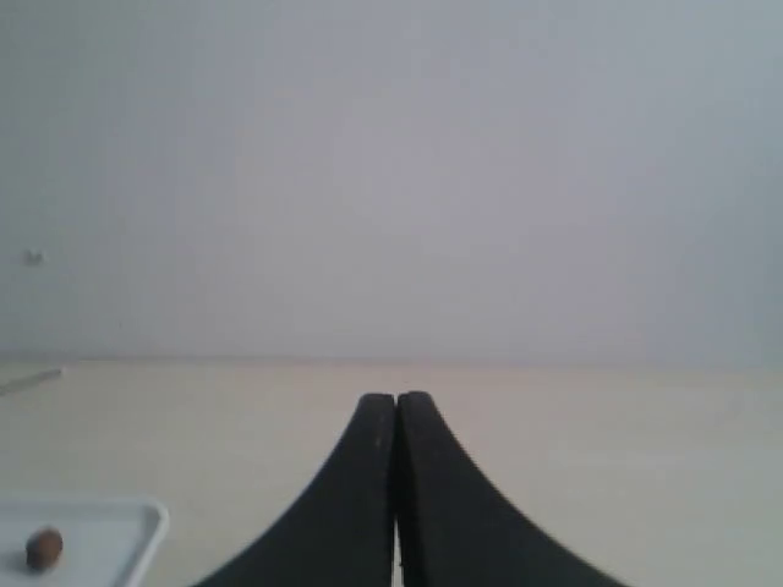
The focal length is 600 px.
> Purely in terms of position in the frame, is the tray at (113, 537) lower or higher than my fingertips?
lower
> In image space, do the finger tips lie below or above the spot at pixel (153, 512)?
above
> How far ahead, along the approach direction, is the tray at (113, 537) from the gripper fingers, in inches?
approximately 10.1 inches
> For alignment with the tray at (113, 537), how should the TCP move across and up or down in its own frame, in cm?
20.4 centimetres to the left; 27.1 centimetres down
